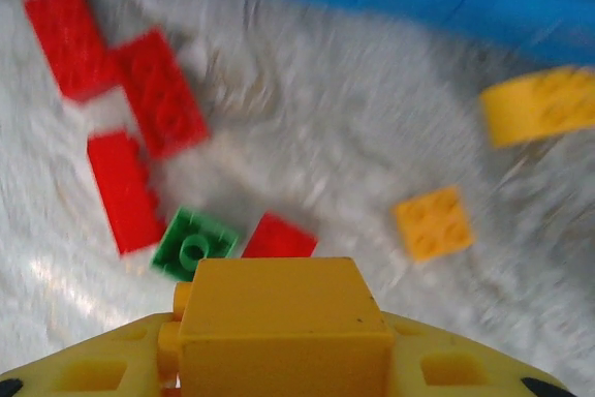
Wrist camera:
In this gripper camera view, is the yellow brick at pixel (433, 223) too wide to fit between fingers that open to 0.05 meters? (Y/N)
N

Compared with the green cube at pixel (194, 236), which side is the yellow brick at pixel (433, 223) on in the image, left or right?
right

